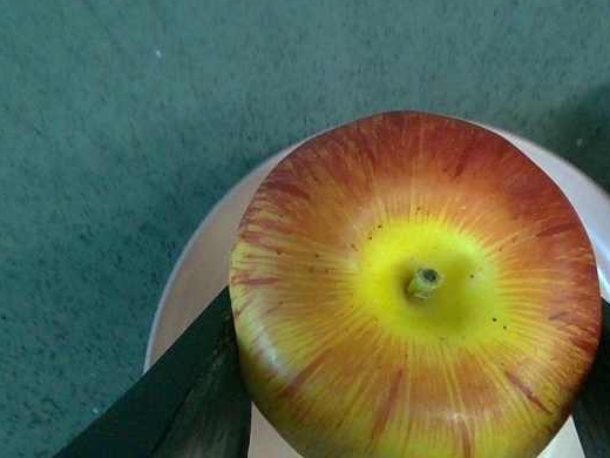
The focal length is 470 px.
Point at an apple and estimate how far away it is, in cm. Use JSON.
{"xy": [414, 276], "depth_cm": 7.7}
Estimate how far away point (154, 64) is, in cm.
27.1
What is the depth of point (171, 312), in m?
0.178
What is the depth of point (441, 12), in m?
0.277
